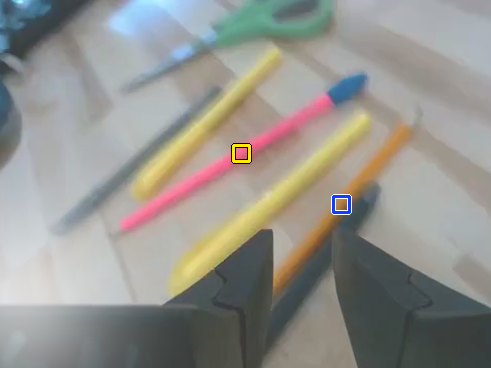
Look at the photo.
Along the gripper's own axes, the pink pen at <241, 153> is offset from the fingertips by 3.0 centimeters to the left, 0.7 centimeters up and 9.5 centimeters forward.
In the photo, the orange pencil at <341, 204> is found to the right of the gripper.
